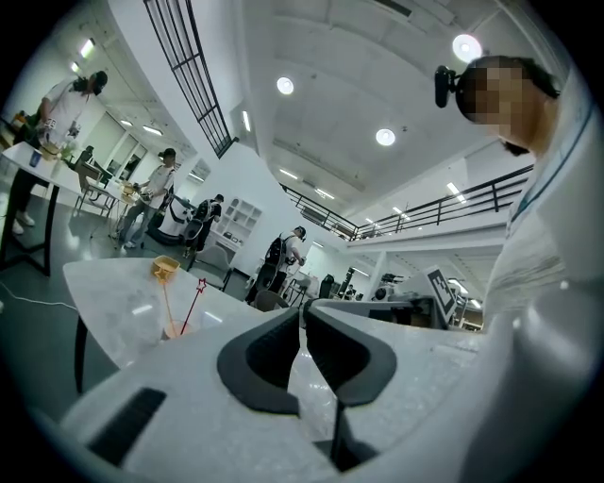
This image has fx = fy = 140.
Operator: Camera distance of the spot at column 339, row 220? Reply in plain English.
Robot: It's about 19.1 feet away.
Operator: What's the distance from my viewpoint to the spot at column 415, row 289? Reply in plain English.
Robot: Depth: 0.5 feet.
Operator: I need the depth offset of the spot at column 408, row 195 relative to the spot at column 242, row 314, please. Reply in plain English.
Robot: My estimate is 11.5 feet.
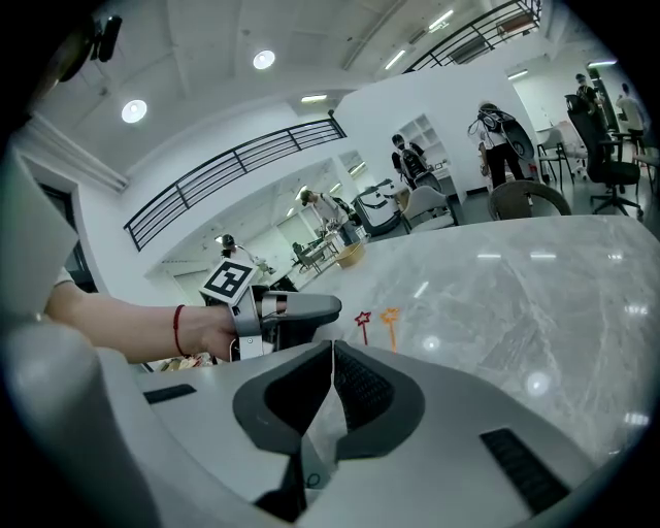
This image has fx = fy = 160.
Operator: Camera distance of the spot at column 357, row 329? Reply in plain English.
Robot: It's about 1.1 feet away.
Operator: What's the distance from my viewpoint to the spot at column 296, row 189? Reply in plain English.
Robot: Depth: 13.3 feet.
Operator: I need the depth offset of the spot at column 220, row 144 relative to the spot at column 353, row 383, please. Reply in plain English.
Robot: My estimate is 8.2 feet.
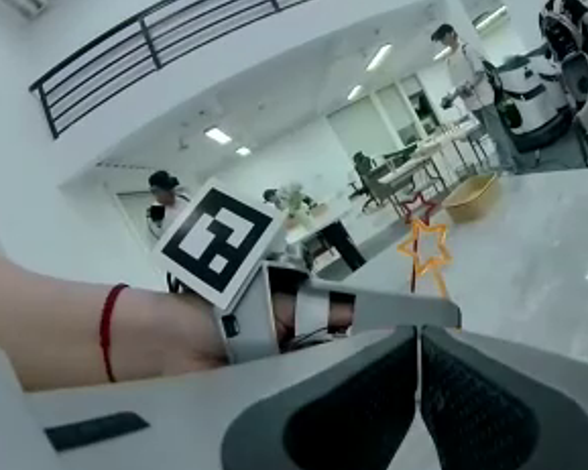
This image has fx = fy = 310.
Operator: Camera distance of the spot at column 239, row 86? Reply in plain English.
Robot: It's about 11.5 feet away.
Operator: What's the distance from my viewpoint to the spot at column 139, row 247? Reply in plain English.
Robot: Depth: 14.5 feet.
Operator: I need the depth offset of the spot at column 580, row 112 relative to the spot at column 562, row 330, please. Reply in plain English.
Robot: My estimate is 2.5 feet.
